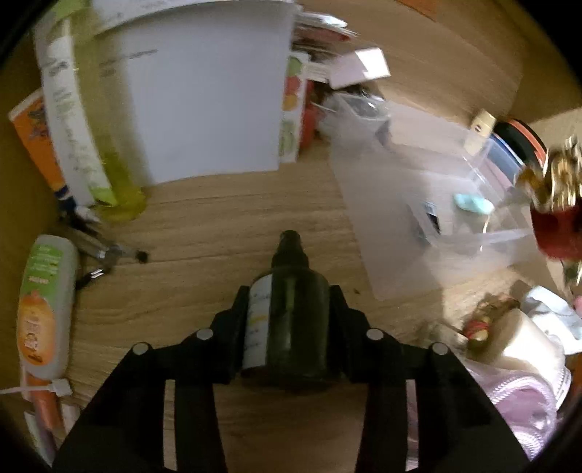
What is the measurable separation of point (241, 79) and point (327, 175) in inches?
4.53

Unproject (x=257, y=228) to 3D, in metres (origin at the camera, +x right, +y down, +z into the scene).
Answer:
(-0.024, -0.005, 0.158)

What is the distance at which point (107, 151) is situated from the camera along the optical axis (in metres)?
0.117

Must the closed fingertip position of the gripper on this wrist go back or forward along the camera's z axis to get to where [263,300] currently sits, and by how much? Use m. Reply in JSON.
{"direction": "back", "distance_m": 0.043}

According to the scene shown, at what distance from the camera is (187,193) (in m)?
0.173

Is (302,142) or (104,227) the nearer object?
(104,227)

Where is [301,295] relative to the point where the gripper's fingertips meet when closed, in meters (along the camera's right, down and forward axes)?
(0.005, -0.011, -0.044)

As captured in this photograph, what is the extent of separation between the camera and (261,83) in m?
0.131

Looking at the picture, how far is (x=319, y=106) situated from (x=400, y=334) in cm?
20.0

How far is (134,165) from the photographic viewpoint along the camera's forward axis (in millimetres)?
151

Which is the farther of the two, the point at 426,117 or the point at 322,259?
the point at 426,117

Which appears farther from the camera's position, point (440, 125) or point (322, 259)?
point (440, 125)

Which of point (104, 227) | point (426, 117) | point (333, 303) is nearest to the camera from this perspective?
point (333, 303)

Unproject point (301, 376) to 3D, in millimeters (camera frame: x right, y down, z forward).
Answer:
(4, 47, 64)

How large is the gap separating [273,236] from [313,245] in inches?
1.13

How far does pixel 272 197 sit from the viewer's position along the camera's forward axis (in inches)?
7.00

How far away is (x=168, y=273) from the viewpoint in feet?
0.422

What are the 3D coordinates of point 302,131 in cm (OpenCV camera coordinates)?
(1.0, -9.4, 18.7)

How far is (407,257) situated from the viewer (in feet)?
0.503

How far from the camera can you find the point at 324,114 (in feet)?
0.623

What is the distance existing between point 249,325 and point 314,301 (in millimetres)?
28

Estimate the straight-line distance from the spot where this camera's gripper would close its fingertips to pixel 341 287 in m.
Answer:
0.033

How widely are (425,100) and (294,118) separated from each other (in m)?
0.262

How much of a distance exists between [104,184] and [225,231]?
101 mm

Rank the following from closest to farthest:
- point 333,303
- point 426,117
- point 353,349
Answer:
point 353,349 < point 333,303 < point 426,117

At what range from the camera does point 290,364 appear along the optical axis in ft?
0.214

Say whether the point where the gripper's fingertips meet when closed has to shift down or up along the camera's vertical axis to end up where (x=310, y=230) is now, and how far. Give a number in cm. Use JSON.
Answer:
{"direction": "up", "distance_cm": 3.9}
